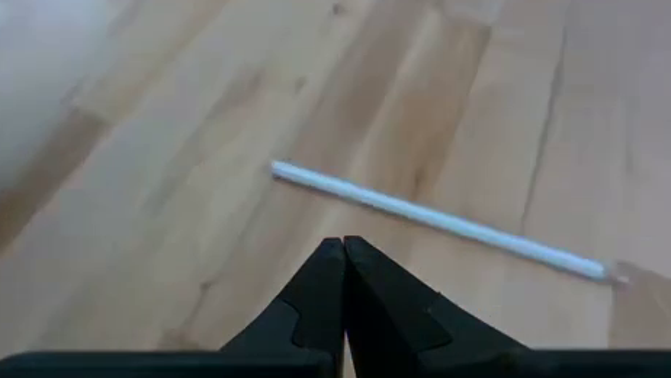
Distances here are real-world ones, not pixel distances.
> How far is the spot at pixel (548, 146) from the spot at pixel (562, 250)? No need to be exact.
They're about 64 mm apart.
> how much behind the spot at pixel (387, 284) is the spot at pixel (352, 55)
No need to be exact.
That's about 218 mm.
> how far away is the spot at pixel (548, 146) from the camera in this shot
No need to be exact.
Looks like 267 mm.
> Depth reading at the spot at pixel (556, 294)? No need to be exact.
Maybe 220 mm.
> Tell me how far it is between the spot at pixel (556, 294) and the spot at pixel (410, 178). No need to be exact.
85 mm
